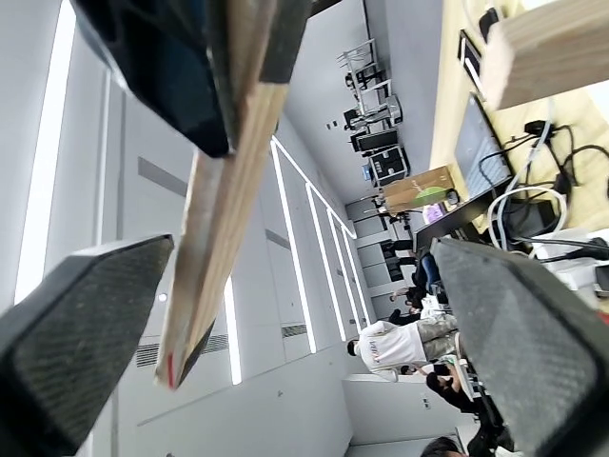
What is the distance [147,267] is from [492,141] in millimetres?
828

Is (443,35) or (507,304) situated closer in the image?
(507,304)

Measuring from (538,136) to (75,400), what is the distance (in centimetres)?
68.2

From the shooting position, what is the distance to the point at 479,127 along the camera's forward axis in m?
0.740

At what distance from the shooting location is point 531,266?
5.6 cm

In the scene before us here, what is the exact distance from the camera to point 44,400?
0.055m

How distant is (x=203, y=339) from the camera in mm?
129

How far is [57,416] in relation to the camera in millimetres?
60

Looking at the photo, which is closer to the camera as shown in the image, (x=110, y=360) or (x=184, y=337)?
(x=110, y=360)

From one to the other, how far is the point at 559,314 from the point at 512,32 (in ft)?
0.370

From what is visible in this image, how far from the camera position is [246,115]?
86mm

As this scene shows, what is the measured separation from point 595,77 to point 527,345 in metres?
0.126

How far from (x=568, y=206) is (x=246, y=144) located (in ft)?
2.063

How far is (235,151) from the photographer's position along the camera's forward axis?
3.53 inches

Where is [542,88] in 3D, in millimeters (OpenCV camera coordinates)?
(99, -61, 118)

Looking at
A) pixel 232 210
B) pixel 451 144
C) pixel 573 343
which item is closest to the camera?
pixel 573 343

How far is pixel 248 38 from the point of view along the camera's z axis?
0.076 m

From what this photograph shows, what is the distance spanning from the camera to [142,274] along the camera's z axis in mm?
78

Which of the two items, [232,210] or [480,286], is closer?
[480,286]

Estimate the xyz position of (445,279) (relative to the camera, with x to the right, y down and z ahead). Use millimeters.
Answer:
(41, 12, 83)

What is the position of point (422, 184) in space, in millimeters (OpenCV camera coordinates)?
(529, -230, 1273)

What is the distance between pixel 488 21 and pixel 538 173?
0.983ft

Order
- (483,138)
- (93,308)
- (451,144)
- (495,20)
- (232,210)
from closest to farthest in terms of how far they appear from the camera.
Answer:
(93,308), (232,210), (495,20), (483,138), (451,144)
